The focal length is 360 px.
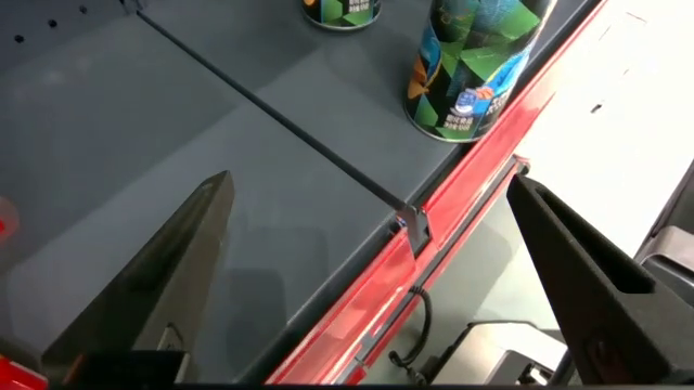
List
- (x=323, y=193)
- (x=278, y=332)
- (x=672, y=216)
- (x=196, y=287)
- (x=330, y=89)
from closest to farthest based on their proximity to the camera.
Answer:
(x=196, y=287)
(x=278, y=332)
(x=323, y=193)
(x=330, y=89)
(x=672, y=216)

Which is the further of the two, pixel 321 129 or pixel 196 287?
pixel 321 129

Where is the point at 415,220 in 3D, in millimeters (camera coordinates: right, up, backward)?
(42, -10, -217)

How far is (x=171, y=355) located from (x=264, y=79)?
0.239 metres

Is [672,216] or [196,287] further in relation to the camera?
[672,216]

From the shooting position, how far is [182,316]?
8.4 cm

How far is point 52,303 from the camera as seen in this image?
0.184 meters

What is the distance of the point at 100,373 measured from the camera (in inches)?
2.37

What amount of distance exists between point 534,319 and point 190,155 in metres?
1.036

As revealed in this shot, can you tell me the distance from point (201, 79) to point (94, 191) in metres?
0.109

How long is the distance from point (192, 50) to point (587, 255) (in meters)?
0.299

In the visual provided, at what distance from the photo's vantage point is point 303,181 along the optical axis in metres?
0.223

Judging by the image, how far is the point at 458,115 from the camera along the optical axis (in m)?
0.222

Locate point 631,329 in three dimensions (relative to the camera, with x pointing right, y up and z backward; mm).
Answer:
(59, -26, -74)

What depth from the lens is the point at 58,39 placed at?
0.275 meters

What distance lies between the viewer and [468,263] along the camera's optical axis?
1168 millimetres

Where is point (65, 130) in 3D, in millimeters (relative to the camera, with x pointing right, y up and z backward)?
(-190, 50, -239)

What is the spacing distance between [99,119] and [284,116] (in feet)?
0.419

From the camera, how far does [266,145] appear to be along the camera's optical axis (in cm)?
23.7

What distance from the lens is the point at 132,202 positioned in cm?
21.4

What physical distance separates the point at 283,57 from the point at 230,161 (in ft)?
0.344

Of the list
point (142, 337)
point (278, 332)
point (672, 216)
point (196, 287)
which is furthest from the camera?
point (672, 216)

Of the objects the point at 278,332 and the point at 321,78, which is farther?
the point at 321,78
